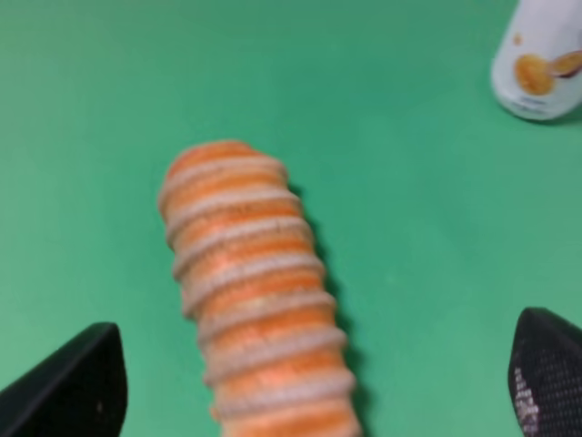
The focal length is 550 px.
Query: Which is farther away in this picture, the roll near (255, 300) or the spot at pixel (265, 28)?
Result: the spot at pixel (265, 28)
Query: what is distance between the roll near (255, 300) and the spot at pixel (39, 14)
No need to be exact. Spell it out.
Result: twenty-five centimetres
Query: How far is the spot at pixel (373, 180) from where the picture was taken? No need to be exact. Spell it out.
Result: twenty-seven centimetres
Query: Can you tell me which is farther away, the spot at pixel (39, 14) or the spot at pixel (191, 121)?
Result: the spot at pixel (39, 14)
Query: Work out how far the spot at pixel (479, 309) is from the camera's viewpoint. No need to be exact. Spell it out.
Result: twenty-three centimetres
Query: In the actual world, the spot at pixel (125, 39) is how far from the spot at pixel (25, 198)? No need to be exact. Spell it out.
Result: twelve centimetres
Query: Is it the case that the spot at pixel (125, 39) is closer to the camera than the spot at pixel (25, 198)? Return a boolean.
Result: false
